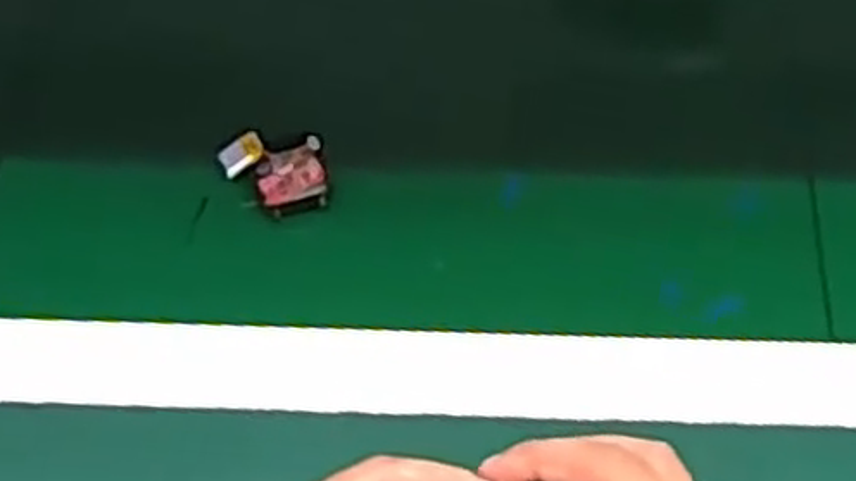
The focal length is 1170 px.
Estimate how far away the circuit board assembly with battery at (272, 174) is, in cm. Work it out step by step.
Opposite edges: (220, 171), (328, 171)
True size ≈ 5.4 cm
Size in the image = 328 - 220 = 108 px
Distance from the camera = focal length * true size / size in the image = 1170 * 5.4 / 108 = 58.5 cm
